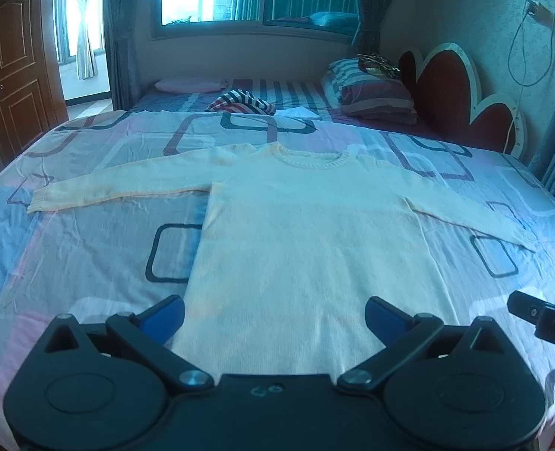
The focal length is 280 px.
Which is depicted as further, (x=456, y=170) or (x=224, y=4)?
(x=224, y=4)

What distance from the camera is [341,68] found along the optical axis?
1654mm

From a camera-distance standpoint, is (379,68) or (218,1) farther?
(218,1)

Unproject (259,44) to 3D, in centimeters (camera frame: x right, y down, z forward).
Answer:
(-13.4, -139.2, 180.4)

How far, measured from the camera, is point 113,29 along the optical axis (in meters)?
1.429

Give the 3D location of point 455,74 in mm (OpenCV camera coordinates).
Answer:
(1048, -899, 1205)

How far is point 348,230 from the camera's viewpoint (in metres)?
0.428

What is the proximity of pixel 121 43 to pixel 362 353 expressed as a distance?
7.795 ft

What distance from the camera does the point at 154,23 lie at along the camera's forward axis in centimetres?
160.6

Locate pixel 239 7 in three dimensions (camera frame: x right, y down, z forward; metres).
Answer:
(-0.314, -1.820, 1.765)

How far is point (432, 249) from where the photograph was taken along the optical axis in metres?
0.424

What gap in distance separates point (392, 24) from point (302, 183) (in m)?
2.077

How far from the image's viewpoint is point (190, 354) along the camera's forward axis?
261 mm

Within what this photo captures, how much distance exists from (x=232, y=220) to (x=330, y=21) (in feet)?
7.914

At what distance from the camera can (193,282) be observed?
0.328 metres

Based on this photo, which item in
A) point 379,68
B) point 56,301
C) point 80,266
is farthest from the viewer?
point 379,68

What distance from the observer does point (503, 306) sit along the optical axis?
33.7 centimetres

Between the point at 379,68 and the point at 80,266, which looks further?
the point at 379,68

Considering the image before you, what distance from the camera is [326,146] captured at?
0.640 meters

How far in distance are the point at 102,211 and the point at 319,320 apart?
388 millimetres

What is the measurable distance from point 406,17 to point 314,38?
0.808m

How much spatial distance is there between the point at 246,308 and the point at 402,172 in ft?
1.586

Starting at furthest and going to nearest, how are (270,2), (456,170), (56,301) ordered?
(270,2)
(456,170)
(56,301)
